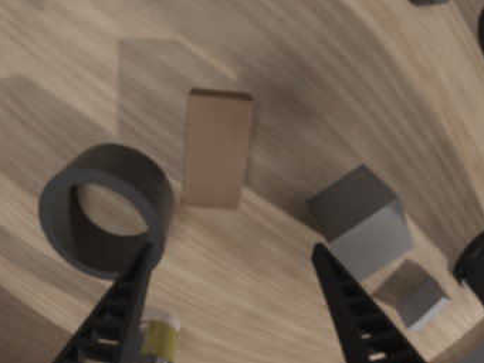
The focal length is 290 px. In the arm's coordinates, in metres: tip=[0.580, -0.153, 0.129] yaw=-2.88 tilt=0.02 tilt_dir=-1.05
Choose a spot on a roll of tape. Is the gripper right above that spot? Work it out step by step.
Roll of tape: at (84, 233)
Going straight down, the gripper lands at: (229, 184)
Gap right in the picture ≈ -0.118 m
Gap up in the picture ≈ -0.057 m
Picture right, in the arm's axes = (cos(yaw), sin(yaw)) = (cos(-2.88), sin(-2.88)) = (-0.966, -0.259)
Picture up, in the arm's axes = (-sin(yaw), cos(yaw)) = (0.259, -0.966)
Move = gap right × picture right + gap up × picture up = -0.118 × (-0.966, -0.259) + (-0.057) × (0.259, -0.966) = (0.099, 0.086) m
Target = tip + move = (0.580, -0.153) + (0.099, 0.086) = (0.679, -0.067) m
Distance to move = √(0.099² + 0.086²) = 0.131 m
Lined up (within 0.02 m)? 0.131 ≥ 0.02, so no
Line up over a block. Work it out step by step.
Block: at (362, 223)
Going straight down, the gripper lands at: (229, 184)
Gap right in the picture ≈ 0.087 m
Gap up in the picture ≈ -0.015 m
Picture right, in the arm's axes = (cos(yaw), sin(yaw)) = (cos(-2.88), sin(-2.88)) = (-0.966, -0.259)
Picture up, in the arm's axes = (-sin(yaw), cos(yaw)) = (0.259, -0.966)
Move = gap right × picture right + gap up × picture up = 0.087 × (-0.966, -0.259) + (-0.015) × (0.259, -0.966) = (-0.088, -0.008) m
Target = tip + move = (0.580, -0.153) + (-0.088, -0.008) = (0.492, -0.161) m
Distance to move = √((-0.088)² + (-0.008)²) = 0.088 m
Already lined up (within 0.02 m)? 0.088 ≥ 0.02, so no
